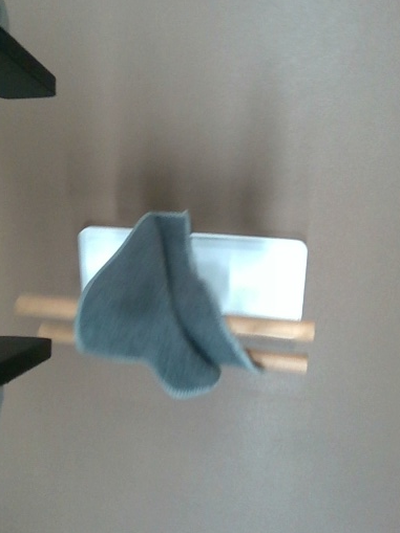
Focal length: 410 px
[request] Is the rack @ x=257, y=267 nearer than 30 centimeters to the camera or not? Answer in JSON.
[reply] {"value": false}
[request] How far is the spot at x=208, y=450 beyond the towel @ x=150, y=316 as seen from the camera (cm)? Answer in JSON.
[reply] {"value_cm": 18.9}
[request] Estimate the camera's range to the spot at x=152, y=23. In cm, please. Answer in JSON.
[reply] {"value_cm": 36.6}
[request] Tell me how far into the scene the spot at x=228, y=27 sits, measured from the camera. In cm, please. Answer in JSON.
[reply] {"value_cm": 35.6}
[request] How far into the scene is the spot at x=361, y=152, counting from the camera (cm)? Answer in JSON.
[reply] {"value_cm": 37.1}
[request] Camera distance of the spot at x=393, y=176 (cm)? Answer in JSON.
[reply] {"value_cm": 37.3}
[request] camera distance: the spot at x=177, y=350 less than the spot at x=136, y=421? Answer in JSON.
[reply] {"value": true}
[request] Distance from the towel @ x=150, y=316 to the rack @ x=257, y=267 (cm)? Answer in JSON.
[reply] {"value_cm": 14.7}
